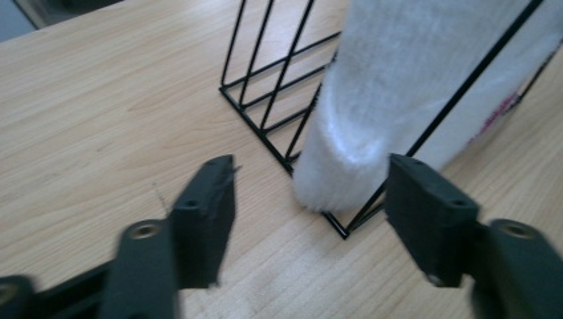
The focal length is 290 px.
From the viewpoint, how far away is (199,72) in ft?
0.871

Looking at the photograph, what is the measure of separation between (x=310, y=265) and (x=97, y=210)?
145 millimetres

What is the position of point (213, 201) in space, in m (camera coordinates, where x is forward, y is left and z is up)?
(0.076, 0.018, -0.011)

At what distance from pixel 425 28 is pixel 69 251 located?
0.228 metres

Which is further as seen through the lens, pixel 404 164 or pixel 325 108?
pixel 325 108

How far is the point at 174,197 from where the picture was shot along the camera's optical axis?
19.5 cm

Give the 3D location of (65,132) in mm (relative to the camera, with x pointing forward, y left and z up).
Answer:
(231, 175, 22)

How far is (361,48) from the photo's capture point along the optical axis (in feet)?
0.410

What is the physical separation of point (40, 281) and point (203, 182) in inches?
6.39

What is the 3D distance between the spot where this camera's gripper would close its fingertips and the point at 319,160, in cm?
3.9

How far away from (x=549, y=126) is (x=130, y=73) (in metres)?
0.351

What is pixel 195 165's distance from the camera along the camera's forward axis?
0.209 m

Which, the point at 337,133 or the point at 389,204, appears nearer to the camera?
the point at 389,204

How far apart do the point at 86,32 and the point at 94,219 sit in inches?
9.11

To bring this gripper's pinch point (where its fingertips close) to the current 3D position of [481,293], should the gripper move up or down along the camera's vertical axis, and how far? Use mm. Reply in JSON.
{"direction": "down", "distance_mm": 23}

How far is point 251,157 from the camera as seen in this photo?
21.1cm

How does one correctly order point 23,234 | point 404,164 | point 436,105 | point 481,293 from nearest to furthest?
1. point 481,293
2. point 404,164
3. point 436,105
4. point 23,234

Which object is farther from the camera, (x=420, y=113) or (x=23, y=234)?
(x=23, y=234)

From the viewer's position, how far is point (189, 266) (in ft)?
0.242

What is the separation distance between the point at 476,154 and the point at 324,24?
19.4 centimetres

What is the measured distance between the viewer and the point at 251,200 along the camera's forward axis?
19.3 centimetres

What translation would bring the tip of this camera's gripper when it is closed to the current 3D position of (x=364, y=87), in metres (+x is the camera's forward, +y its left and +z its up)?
(0.019, -0.028, 0.041)

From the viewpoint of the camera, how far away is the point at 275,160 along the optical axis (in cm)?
20.9

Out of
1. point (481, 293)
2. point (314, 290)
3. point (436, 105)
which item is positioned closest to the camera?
point (481, 293)

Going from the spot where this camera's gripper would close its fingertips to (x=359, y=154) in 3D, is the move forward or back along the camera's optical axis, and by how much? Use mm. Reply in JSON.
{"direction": "forward", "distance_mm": 26}

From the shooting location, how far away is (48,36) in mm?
306

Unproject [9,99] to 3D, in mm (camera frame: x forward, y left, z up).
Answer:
(254, 242, 54)
